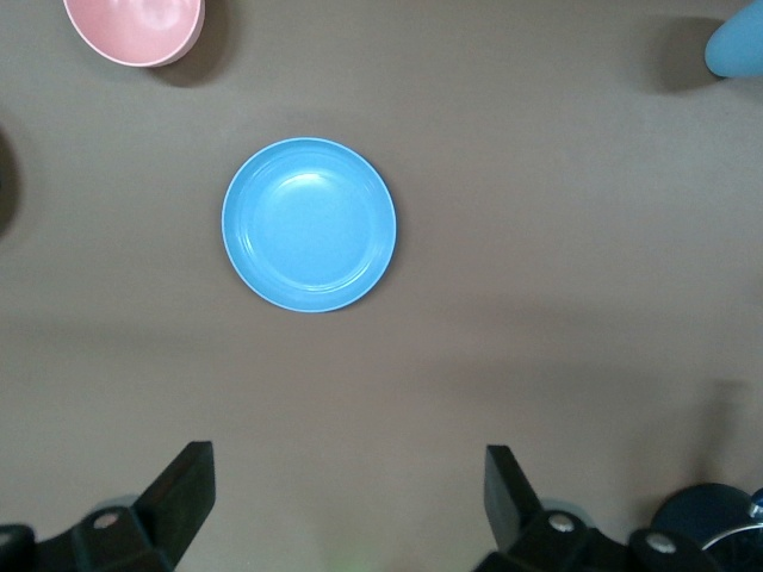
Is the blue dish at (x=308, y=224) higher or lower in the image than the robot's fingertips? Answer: higher
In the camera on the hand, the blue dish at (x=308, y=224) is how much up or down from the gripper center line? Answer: up 8.9 centimetres
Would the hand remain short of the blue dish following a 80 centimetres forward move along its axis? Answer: no
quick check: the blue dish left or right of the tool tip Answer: left
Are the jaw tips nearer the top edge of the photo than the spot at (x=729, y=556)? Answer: yes
